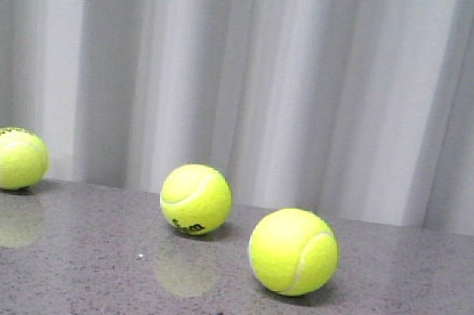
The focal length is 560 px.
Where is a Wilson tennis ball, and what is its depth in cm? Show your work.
Position in the image: (195, 191)
Edges: (160, 199), (231, 199)
Size in pixels = 231 - 160 = 71 px
Real size ~ 6.7 cm
Distance from the camera = focal length * real size / size in pixels = 560 * 6.7 / 71 = 52.8 cm
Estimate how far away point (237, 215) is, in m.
0.620
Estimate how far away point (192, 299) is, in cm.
40.2
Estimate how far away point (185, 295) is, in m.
0.407
